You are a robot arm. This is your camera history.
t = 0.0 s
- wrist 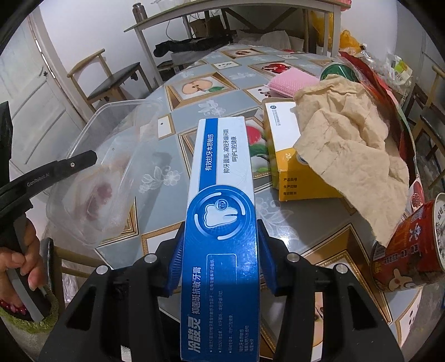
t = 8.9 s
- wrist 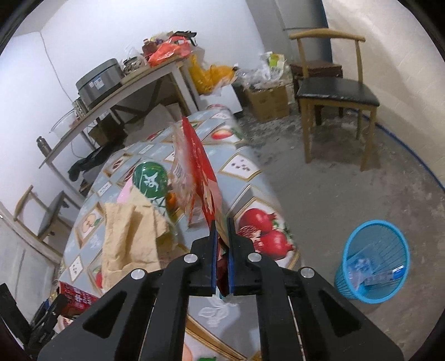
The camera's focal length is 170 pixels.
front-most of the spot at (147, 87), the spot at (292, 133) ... The spot at (292, 133)
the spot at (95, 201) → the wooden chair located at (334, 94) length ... 100.5 cm
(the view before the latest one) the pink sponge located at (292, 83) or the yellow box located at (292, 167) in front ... The yellow box
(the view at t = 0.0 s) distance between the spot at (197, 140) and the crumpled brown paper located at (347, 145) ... 12.1 cm
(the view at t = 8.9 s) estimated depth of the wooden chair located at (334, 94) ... 54.4 cm
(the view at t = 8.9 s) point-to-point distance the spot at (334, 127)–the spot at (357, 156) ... 34.2 cm
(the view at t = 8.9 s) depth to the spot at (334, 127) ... 100.8 cm
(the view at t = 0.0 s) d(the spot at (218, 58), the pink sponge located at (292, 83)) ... 32.4 cm
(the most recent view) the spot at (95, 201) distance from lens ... 44.9 cm
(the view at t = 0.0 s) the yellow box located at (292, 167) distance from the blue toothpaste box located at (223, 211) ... 7.7 cm
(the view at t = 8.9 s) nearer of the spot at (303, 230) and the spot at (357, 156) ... The spot at (303, 230)
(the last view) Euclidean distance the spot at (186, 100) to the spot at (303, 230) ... 77.4 cm
